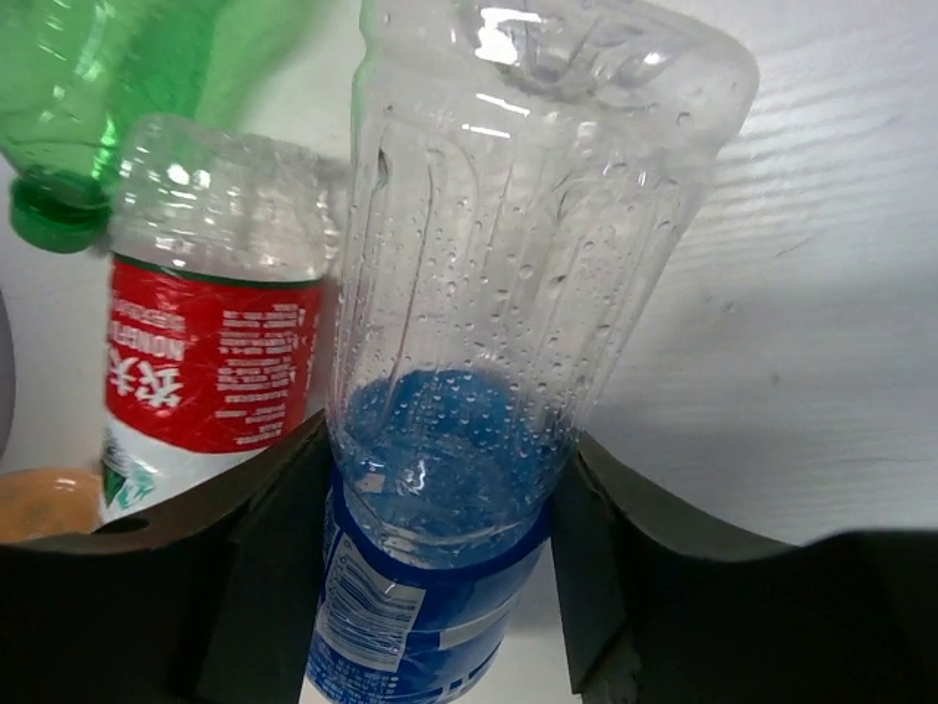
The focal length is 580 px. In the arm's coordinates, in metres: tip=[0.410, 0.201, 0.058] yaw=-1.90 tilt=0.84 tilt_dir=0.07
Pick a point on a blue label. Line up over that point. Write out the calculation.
Blue label: pixel (408, 634)
Going straight down, the gripper lands at: (445, 424)
Error right in the image ≈ 0.007 m, after correcting for the viewing angle (in raw pixels, the point is left of the landing spot)
Error up in the image ≈ -0.039 m
Image right, in the arm's axes = (cos(yaw), sin(yaw)) = (cos(-1.90), sin(-1.90)) = (-0.323, -0.946)
Image up, in the arm's axes = (-sin(yaw), cos(yaw)) = (0.946, -0.323)
Move = error right × image right + error up × image up = 0.007 × (-0.323, -0.946) + (-0.039) × (0.946, -0.323) = (-0.039, 0.006) m
Target = tip + move = (0.410, 0.201) + (-0.039, 0.006) = (0.371, 0.207) m
Distance to move = √((-0.039)² + 0.006²) = 0.039 m
Lined up already (within 0.02 m)? 0.039 ≥ 0.02, so no
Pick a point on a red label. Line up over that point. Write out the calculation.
Red label: pixel (210, 355)
Going straight down, the gripper lands at: (445, 424)
Error right in the image ≈ -0.067 m
Error up in the image ≈ 0.015 m
Image right, in the arm's axes = (cos(yaw), sin(yaw)) = (cos(-1.90), sin(-1.90)) = (-0.323, -0.946)
Image up, in the arm's axes = (-sin(yaw), cos(yaw)) = (0.946, -0.323)
Move = error right × image right + error up × image up = -0.067 × (-0.323, -0.946) + 0.015 × (0.946, -0.323) = (0.036, 0.059) m
Target = tip + move = (0.410, 0.201) + (0.036, 0.059) = (0.446, 0.260) m
Distance to move = √(0.036² + 0.059²) = 0.069 m
Lined up already (within 0.02 m)? 0.069 ≥ 0.02, so no
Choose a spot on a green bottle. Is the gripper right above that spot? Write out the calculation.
Green bottle: pixel (93, 65)
Going straight down, the gripper lands at: (445, 424)
Error right in the image ≈ -0.123 m
Error up in the image ≈ 0.104 m
Image right, in the arm's axes = (cos(yaw), sin(yaw)) = (cos(-1.90), sin(-1.90)) = (-0.323, -0.946)
Image up, in the arm's axes = (-sin(yaw), cos(yaw)) = (0.946, -0.323)
Move = error right × image right + error up × image up = -0.123 × (-0.323, -0.946) + 0.104 × (0.946, -0.323) = (0.138, 0.083) m
Target = tip + move = (0.410, 0.201) + (0.138, 0.083) = (0.548, 0.284) m
Distance to move = √(0.138² + 0.083²) = 0.161 m
Lined up (within 0.02 m)? 0.161 ≥ 0.02, so no
